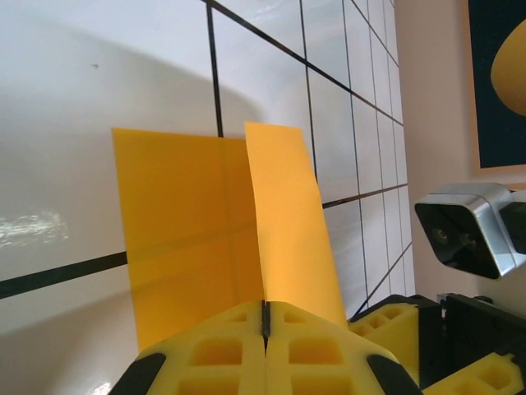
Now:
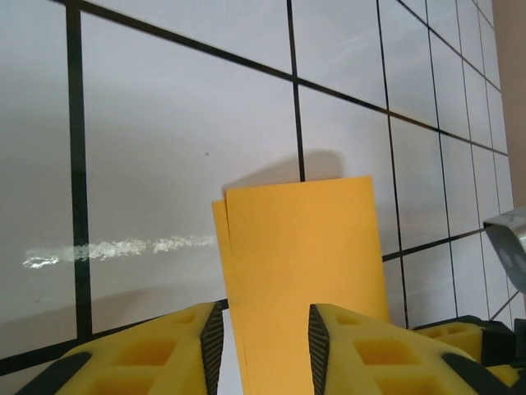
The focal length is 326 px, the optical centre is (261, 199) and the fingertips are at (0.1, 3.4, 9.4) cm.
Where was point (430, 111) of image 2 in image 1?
[343, 70]
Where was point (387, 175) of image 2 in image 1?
[305, 129]
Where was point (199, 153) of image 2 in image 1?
[85, 63]
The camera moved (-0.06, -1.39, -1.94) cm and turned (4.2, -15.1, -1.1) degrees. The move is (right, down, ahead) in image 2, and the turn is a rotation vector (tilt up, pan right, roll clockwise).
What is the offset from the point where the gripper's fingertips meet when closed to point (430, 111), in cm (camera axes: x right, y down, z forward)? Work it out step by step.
In image 1: (343, 70)
Lens distortion: small
Without the rotation = (343, 70) rotated by (-4.2, 15.1, 1.1) degrees = (442, 87)
Parallax in y = 87 − 111 = -24 px
Pixels from centre = 87 − 199 = -112 px
Depth = (focal length × move down − pixels from centre × move ahead) / parallax = (326 × (-1.39) − (-112) × (-1.94)) / (-24) = (-453.14 − 217.28) / (-24) = -670.42 / (-24) = 27.9 cm
Right of the camera ≈ 14.6 cm
Down from the camera ≈ -7.6 cm
From the fingertips = (right, down, depth) − fingertips = (14.6, -7.6, 27.9) − (0.1, 3.4, 9.4) = (14.5, -11.0, 18.5) cm
Would the fingertips close on that exact spot? no
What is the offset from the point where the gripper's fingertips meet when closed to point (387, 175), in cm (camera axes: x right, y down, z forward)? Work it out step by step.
In image 1: (305, 129)
Lens distortion: small
Without the rotation = (305, 129) rotated by (-4.2, 15.1, 1.1) degrees = (398, 151)
Parallax in y = 151 − 175 = -24 px
Pixels from centre = 151 − 199 = -48 px
Depth = (focal length × move down − pixels from centre × move ahead) / parallax = (326 × (-1.39) − (-48) × (-1.94)) / (-24) = (-453.14 − 93.12) / (-24) = -546.26 / (-24) = 22.8 cm
Right of the camera = (x − centre x) × depth / focal length = (387 − 261) × 22.8 / 326 = 8.8 cm
Down from the camera = (y − centre y) × depth / focal length = (175 − 199) × 22.8 / 326 = -1.7 cm
From the fingertips = (right, down, depth) − fingertips = (8.8, -1.7, 22.8) − (0.1, 3.4, 9.4) = (8.7, -5.1, 13.4) cm
Would the fingertips close on that exact spot? no
